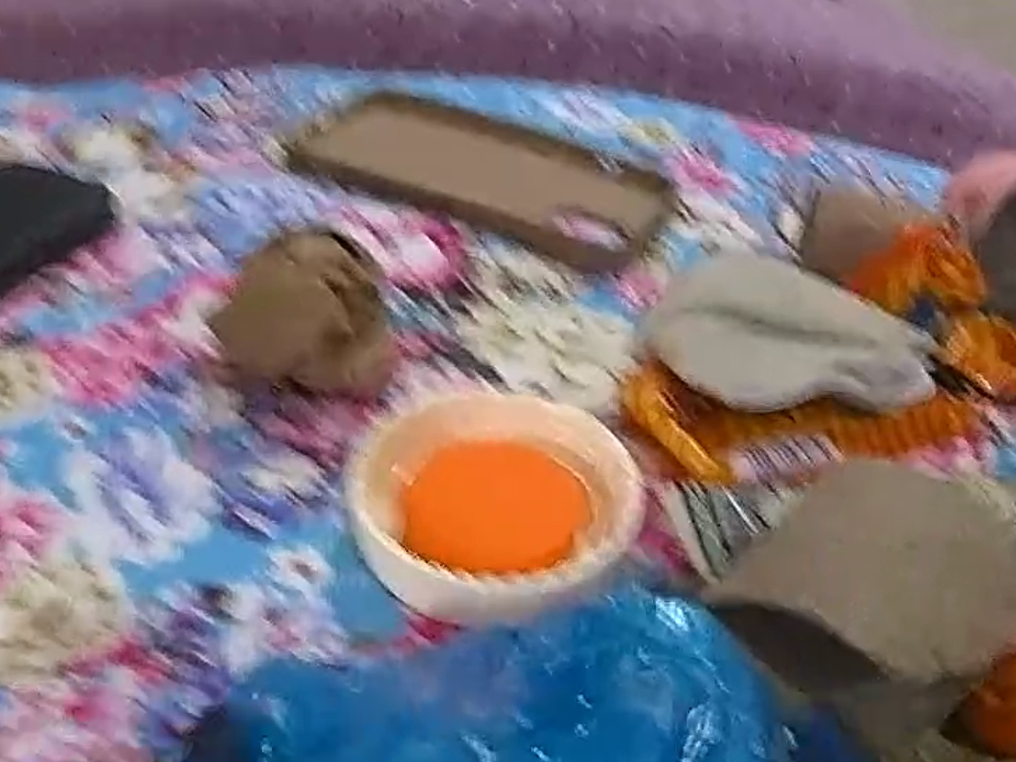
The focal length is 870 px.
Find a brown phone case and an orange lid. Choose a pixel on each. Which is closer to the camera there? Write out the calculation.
Brown phone case: at (592, 213), depth ≈ 30.9 cm
Orange lid: at (491, 504), depth ≈ 18.2 cm
Depths: 18.2 < 30.9
Closer: orange lid
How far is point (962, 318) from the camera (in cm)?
24.5
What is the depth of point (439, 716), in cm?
9.8
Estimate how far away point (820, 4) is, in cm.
109.7
